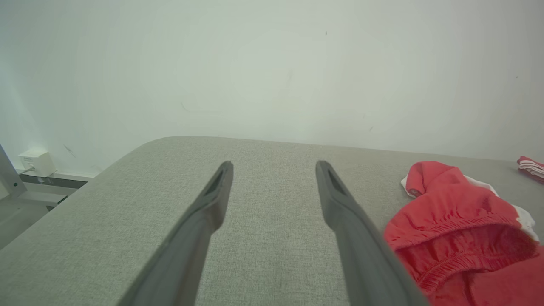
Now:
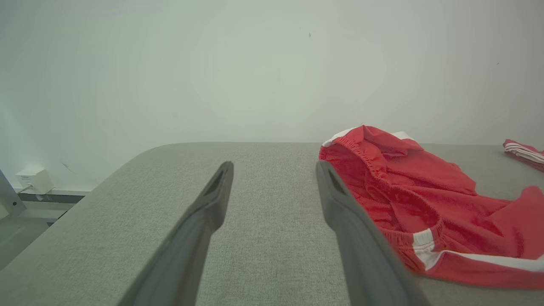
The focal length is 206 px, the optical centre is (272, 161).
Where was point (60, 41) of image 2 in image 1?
[71, 23]
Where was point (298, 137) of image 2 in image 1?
[305, 138]
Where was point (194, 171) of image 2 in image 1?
[199, 166]
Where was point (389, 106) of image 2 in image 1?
[402, 113]
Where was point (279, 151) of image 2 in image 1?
[287, 152]
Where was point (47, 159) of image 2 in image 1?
[51, 142]
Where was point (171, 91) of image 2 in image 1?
[180, 82]
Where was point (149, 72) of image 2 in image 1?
[159, 61]
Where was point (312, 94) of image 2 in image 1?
[324, 95]
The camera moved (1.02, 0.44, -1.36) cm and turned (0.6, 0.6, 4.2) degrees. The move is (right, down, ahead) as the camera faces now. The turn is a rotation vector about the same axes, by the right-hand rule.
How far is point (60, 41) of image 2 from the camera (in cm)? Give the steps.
In image 1: (71, 23)
Lens distortion: too large to triangulate
Estimated depth ≈ 55.2 cm
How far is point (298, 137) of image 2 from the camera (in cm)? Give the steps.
In image 1: (305, 138)
Lens distortion: small
With the camera's turn undone = (305, 138) rotated by (-0.6, -0.6, -4.2) degrees = (301, 138)
Parallax in x = 301 − 298 = 3 px, too small to triangulate
Estimated depth ≈ 68.2 cm
